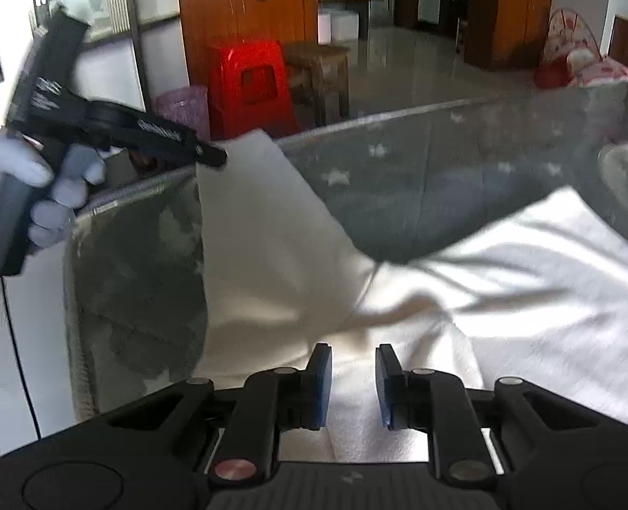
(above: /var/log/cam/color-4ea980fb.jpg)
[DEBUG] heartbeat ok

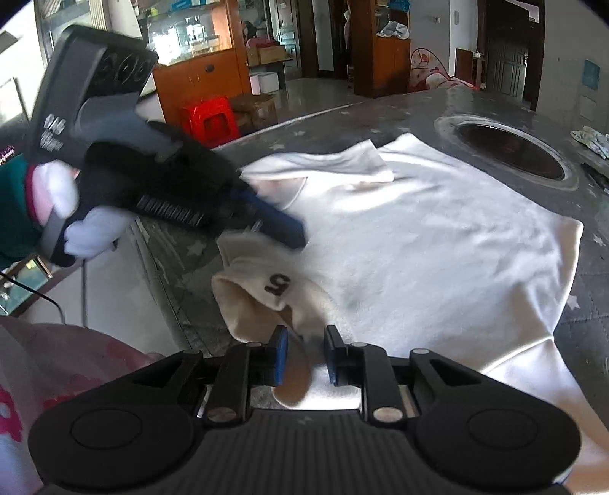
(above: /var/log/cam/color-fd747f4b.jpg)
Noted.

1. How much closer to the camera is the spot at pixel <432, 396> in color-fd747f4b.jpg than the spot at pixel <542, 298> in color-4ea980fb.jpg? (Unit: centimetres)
15.2 cm
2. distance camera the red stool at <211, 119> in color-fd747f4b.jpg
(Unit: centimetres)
roughly 159.2 cm
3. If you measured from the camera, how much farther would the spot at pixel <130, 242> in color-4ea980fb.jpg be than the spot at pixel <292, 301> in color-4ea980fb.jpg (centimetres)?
roughly 7.1 cm
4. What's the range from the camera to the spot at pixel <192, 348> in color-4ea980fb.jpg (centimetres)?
roughly 21.5 cm
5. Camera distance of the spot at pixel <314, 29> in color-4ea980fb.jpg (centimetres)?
roughly 195.4 cm
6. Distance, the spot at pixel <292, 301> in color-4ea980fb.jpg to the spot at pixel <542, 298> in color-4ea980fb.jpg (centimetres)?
roughly 15.0 cm
